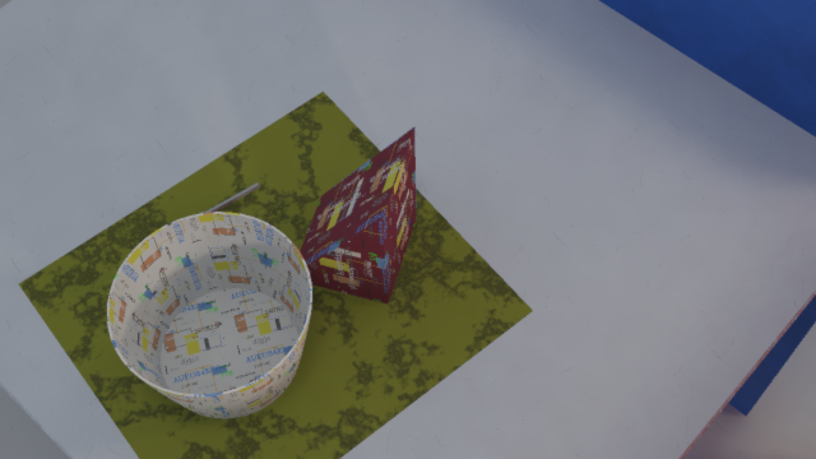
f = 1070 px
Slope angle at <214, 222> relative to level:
81°
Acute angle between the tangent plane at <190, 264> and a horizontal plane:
79°
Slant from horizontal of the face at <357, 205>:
58°
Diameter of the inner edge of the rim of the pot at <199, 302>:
17.2 centimeters
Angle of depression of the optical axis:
60°
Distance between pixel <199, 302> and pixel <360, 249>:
18.8 centimeters
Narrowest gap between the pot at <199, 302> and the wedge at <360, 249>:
2.5 centimeters
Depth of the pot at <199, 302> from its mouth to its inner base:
10.7 centimeters
